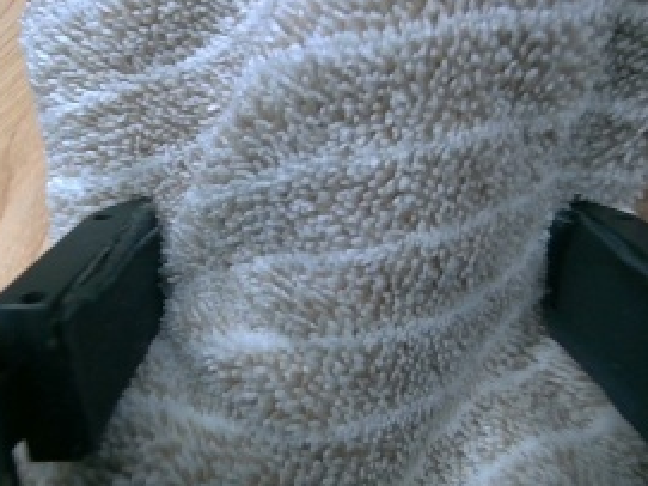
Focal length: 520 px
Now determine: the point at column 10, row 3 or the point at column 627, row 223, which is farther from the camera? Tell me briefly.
the point at column 10, row 3
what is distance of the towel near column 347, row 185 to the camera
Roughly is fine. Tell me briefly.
Roughly 8 cm.
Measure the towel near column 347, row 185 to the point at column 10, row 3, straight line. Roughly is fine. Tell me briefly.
Looks like 14 cm.
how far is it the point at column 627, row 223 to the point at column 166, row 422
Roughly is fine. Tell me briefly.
Straight line: 8 cm.
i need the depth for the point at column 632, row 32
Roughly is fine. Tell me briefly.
Roughly 8 cm from the viewpoint.
